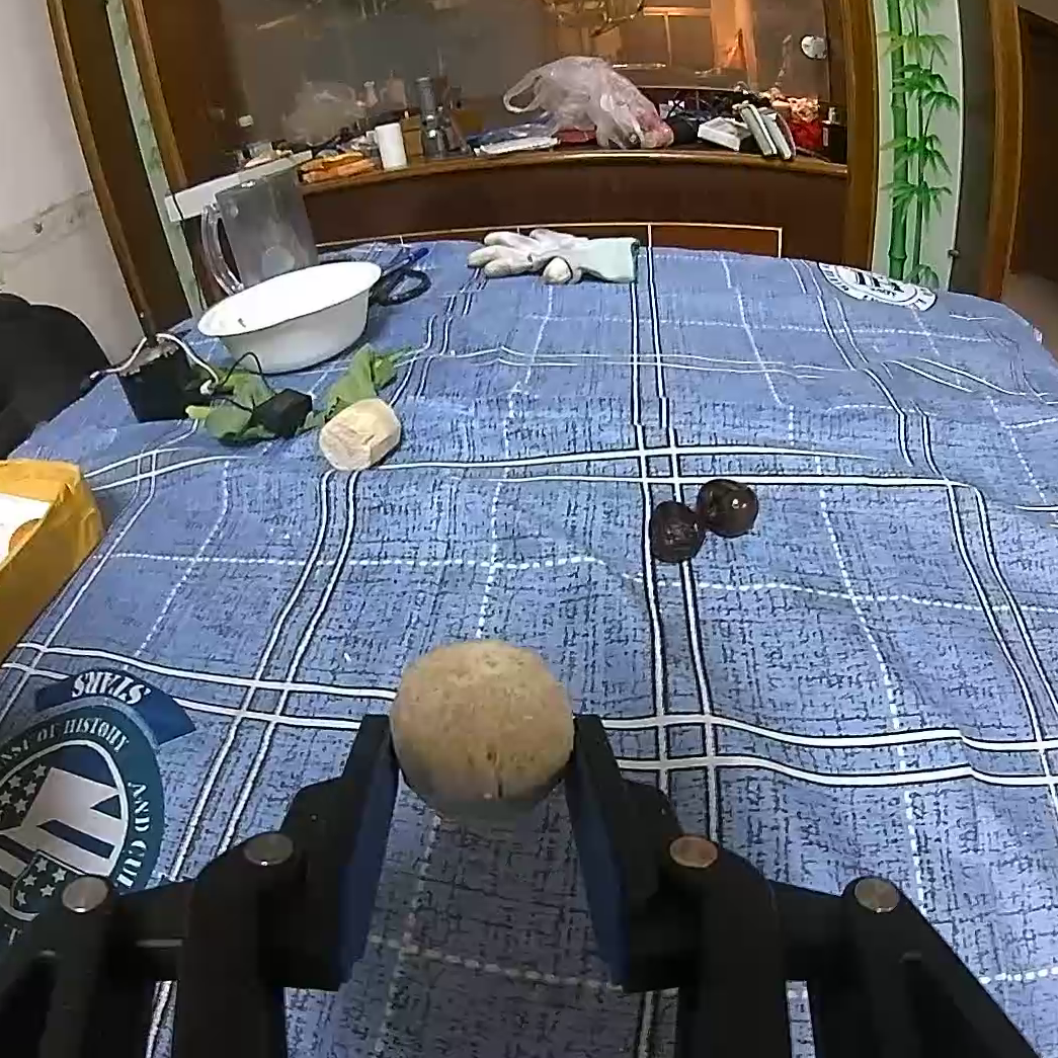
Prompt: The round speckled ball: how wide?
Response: Around 31 mm.

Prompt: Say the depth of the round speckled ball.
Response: Around 102 mm.

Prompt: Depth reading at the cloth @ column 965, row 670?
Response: Around 182 mm.

